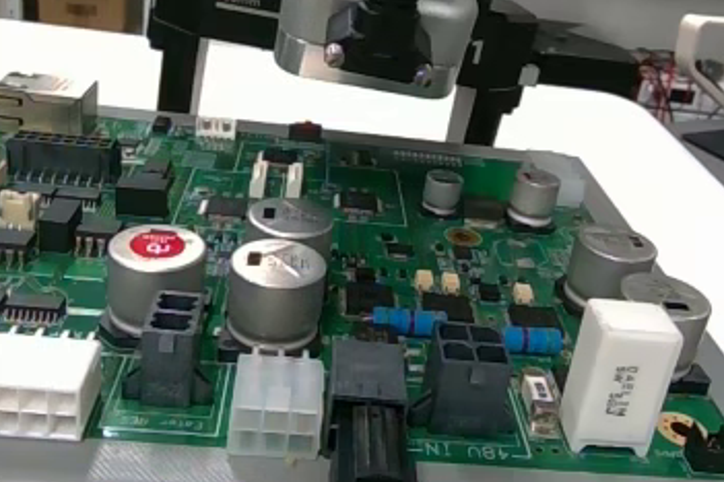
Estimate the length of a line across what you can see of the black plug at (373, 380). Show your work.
Actual size: about 1.3 cm
Opposite edges: (328, 380), (405, 380)
Size in the image = 405 - 328 = 77 px
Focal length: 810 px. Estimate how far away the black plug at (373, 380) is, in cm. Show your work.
Depth = focal length * actual size / size in the image = 810 * 1.3 / 77 = 13.7 cm
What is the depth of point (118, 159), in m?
0.221
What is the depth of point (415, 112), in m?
0.741
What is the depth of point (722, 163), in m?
1.499
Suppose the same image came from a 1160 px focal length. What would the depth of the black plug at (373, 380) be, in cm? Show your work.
Depth = focal length * actual size / size in the image = 1160 * 1.3 / 77 = 19.6 cm
